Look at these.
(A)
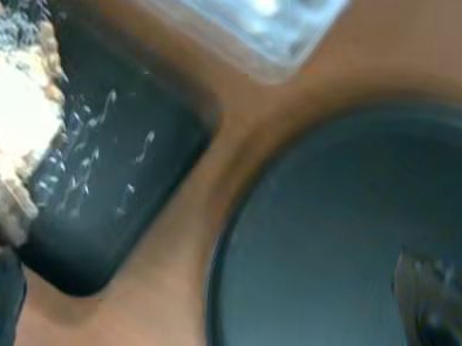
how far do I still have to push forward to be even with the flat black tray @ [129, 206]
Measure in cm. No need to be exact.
20 centimetres

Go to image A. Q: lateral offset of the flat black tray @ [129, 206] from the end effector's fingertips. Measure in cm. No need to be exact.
7 centimetres to the left

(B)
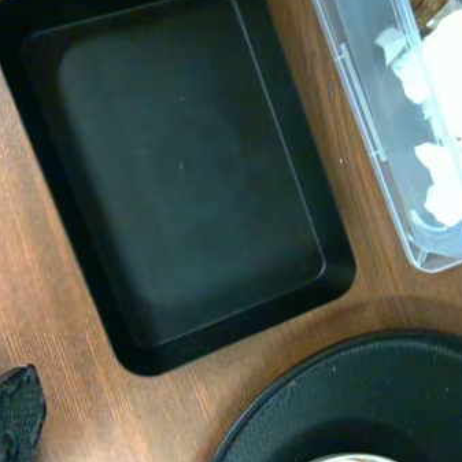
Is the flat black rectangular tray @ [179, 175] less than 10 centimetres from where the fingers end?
no

